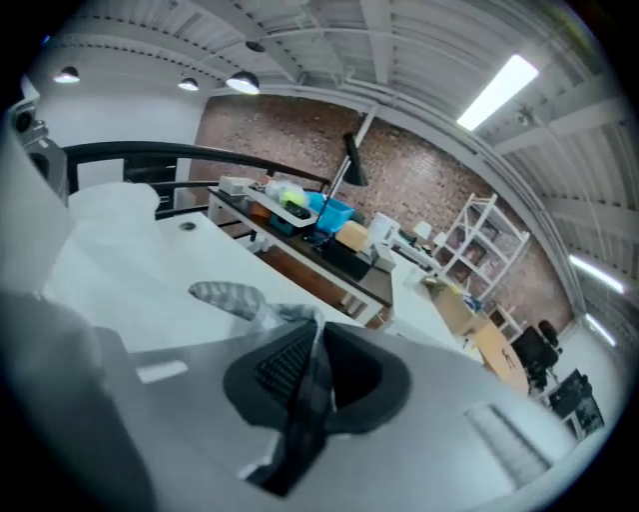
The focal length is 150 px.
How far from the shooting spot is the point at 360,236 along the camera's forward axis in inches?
23.64

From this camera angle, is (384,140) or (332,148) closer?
(384,140)

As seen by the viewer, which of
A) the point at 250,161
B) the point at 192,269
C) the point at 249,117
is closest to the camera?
the point at 192,269

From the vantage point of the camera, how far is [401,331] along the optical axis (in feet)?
1.65

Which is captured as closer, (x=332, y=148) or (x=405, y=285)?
(x=405, y=285)

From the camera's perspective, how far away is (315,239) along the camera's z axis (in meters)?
0.73

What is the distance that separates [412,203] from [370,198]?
728mm

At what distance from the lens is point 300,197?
746 millimetres

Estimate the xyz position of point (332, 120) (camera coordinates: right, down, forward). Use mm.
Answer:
(230, -2413, 2318)

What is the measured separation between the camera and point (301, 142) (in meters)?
2.66

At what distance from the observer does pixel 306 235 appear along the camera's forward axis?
72.3 centimetres

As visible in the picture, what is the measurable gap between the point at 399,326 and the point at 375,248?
0.46 metres

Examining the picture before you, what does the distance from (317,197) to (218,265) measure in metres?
0.88

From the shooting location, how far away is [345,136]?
48.5cm

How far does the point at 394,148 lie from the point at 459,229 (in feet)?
5.81

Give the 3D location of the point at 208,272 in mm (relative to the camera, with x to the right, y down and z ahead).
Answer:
(-282, 58, 325)

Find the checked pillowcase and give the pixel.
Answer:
(305, 395)

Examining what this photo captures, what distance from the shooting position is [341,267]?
62.3 cm
